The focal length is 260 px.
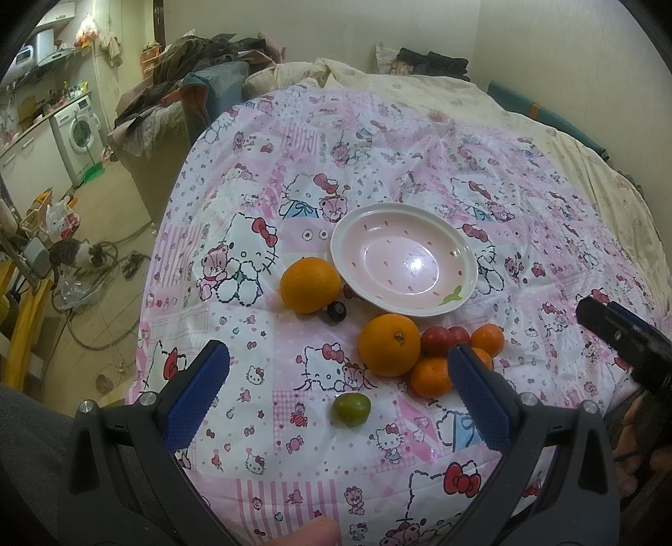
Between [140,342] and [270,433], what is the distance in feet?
0.716

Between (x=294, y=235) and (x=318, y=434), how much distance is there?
0.796ft

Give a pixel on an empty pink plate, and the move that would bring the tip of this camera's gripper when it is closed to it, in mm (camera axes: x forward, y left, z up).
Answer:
(402, 260), offset (216, -90, 48)

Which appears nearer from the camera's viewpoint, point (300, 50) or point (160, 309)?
point (160, 309)

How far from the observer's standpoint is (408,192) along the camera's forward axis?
0.436 meters

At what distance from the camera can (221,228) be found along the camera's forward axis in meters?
0.323

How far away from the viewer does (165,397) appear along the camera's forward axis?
62 millimetres

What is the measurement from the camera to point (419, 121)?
0.694m

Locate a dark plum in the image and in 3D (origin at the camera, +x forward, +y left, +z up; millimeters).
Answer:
[336, 311], at (268, 1, -43)

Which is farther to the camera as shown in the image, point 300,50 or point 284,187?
point 300,50

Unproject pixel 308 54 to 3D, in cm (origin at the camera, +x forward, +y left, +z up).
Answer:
(110.1, 16.7, 123.6)

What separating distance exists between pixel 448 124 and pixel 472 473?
747 millimetres

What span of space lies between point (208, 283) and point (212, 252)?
4.8 centimetres

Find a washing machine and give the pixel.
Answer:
(81,130)

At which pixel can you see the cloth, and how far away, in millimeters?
[420,167], 492 millimeters

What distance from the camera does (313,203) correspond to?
1.274ft

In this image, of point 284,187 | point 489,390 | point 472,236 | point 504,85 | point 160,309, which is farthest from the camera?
point 504,85

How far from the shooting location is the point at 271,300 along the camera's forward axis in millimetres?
274

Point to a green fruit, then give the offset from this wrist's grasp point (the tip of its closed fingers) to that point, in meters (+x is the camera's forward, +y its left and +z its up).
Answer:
(352, 409), offset (0.062, -0.013, -0.081)

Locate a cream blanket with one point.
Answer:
[566, 138]

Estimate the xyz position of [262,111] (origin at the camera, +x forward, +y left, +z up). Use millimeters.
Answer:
(490, 170, 357)

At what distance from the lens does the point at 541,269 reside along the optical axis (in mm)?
341

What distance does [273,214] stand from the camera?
35.7cm
